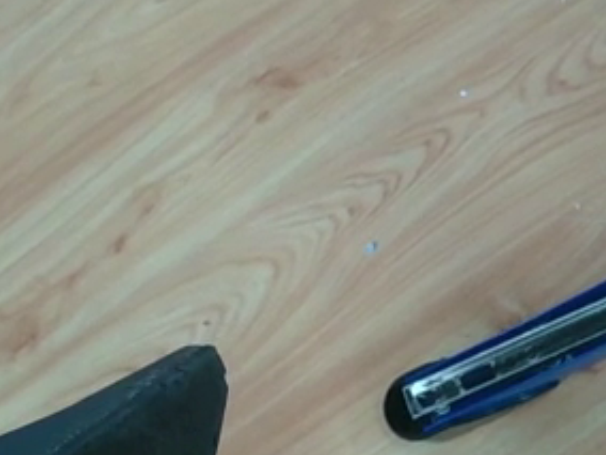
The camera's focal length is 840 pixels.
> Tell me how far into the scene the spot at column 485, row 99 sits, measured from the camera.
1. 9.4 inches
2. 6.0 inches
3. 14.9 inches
3
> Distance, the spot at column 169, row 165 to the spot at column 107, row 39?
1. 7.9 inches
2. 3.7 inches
2
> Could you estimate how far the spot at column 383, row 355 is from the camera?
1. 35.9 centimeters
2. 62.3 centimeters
1
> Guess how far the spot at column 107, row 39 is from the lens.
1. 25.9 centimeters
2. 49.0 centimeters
2
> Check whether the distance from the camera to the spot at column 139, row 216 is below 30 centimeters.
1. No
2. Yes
1
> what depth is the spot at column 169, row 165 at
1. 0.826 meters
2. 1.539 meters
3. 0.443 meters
3
